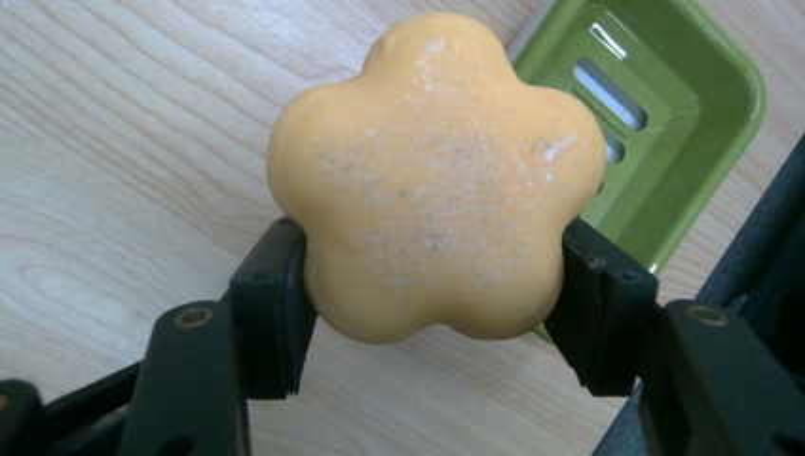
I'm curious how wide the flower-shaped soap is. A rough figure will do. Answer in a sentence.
It measures about 6 cm.
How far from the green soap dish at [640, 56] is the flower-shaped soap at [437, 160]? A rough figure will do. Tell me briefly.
Looks like 15 cm.
